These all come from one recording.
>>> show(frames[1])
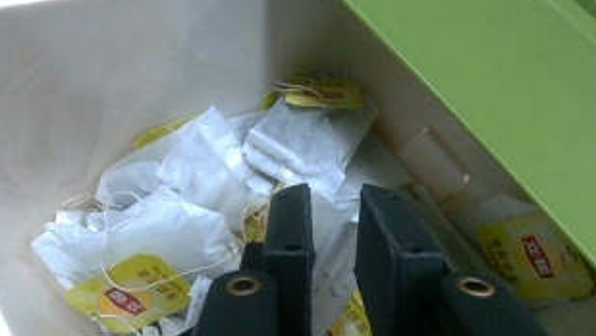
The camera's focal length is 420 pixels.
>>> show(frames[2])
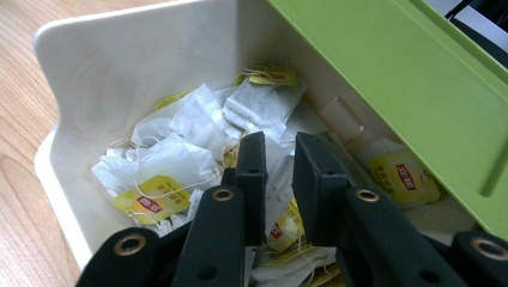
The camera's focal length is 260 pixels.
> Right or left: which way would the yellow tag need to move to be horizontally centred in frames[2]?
right
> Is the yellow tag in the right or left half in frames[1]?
left
